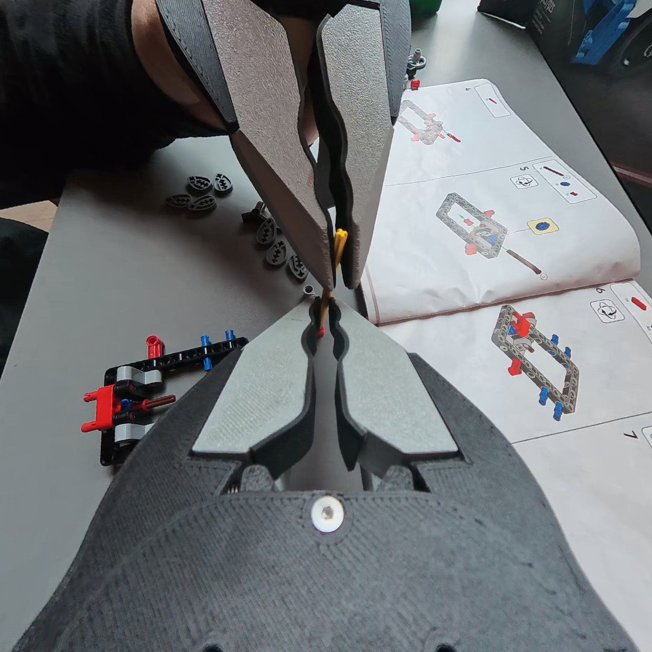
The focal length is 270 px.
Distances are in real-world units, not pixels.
Distance of pixel (373, 144) relative to pixel (555, 111)? 12.0 inches
Need depth of pixel (106, 430) from the camera. 6.1 inches
Check whether pixel (215, 5) lies at a greater depth than pixel (234, 286). no
Which is further into the scene, pixel (373, 144) or pixel (394, 412)? pixel (373, 144)
